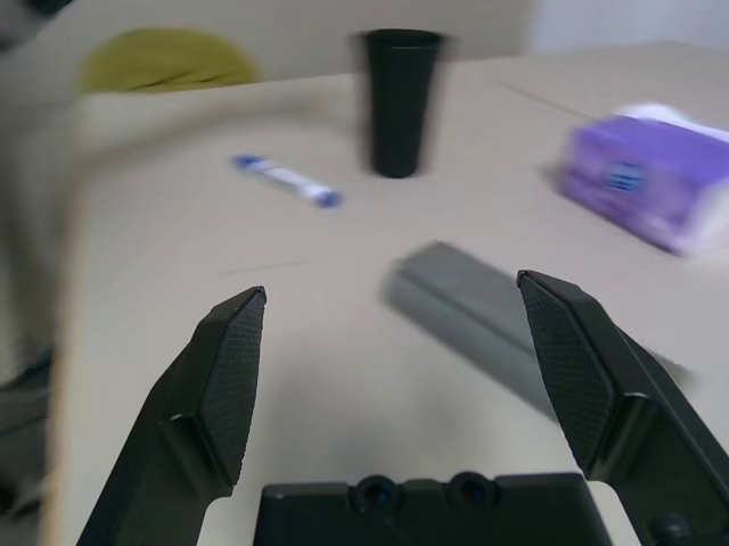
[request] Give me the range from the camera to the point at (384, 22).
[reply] The camera is 1089 mm from the point at (384, 22).
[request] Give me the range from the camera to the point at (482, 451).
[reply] The camera is 208 mm from the point at (482, 451).
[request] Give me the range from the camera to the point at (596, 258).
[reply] The camera is 330 mm from the point at (596, 258).
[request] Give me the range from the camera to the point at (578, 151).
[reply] The camera is 374 mm from the point at (578, 151).
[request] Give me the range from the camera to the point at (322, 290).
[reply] The camera is 299 mm from the point at (322, 290).
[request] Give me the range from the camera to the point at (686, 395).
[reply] The camera is 233 mm from the point at (686, 395).
